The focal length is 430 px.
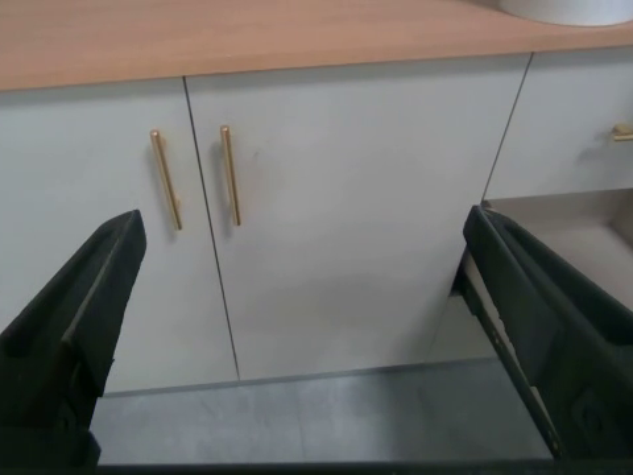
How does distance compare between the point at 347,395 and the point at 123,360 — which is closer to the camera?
the point at 123,360

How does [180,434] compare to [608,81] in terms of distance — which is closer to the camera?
[608,81]

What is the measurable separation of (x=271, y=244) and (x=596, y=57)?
464mm

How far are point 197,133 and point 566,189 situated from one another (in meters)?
0.542

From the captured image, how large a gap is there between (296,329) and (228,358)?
151mm

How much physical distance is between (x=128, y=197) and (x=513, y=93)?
49.5 cm

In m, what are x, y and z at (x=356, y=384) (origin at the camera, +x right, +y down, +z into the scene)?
(0.090, 0.337, 0.998)

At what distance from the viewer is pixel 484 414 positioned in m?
0.969

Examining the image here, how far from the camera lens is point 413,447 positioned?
90.7cm

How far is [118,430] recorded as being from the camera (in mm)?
883

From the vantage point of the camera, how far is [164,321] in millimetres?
716

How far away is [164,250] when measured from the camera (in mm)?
611

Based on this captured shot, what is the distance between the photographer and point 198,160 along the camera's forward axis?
1.725ft

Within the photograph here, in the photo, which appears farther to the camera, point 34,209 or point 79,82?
point 34,209

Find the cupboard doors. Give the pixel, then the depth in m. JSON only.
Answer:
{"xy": [198, 264], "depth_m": 0.642}

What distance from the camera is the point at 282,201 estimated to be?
0.591m

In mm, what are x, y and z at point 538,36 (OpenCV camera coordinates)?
(239, -218, 493)

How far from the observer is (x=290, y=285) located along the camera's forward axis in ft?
2.334
